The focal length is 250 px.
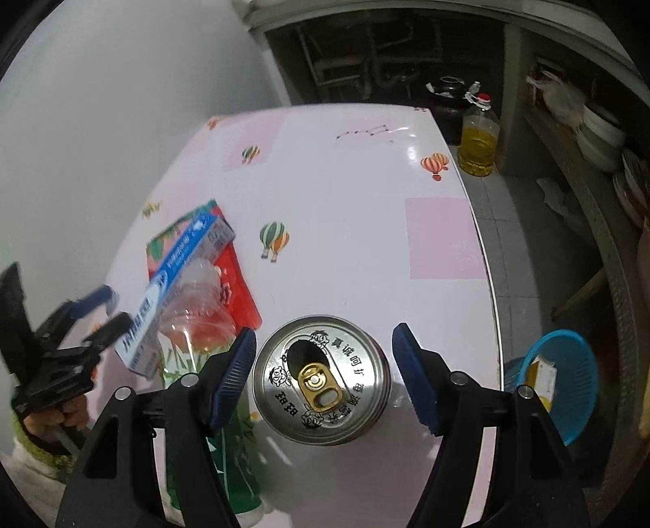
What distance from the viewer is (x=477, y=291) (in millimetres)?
185

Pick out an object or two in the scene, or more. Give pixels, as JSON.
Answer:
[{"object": "blue basket", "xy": [565, 382]}]

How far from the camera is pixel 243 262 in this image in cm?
26.6

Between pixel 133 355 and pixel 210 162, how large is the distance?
1.225 ft

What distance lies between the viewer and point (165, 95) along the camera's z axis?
1.427ft

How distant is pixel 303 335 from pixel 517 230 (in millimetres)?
913

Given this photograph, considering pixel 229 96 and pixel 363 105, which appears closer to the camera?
pixel 363 105

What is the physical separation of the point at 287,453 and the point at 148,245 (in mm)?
334

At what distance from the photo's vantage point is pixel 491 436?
0.122 meters

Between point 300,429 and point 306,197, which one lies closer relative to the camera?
point 300,429

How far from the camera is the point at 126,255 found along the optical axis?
351 mm

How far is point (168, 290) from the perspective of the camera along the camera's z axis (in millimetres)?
225

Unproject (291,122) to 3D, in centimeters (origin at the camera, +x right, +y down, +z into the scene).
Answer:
(-5.8, -27.8, 41.7)

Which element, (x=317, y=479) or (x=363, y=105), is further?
(x=363, y=105)

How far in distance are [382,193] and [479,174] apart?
872 mm

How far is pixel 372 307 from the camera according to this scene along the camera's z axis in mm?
204

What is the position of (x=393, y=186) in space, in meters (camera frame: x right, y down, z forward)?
(0.081, -0.093, 0.268)

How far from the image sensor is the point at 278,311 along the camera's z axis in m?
0.225
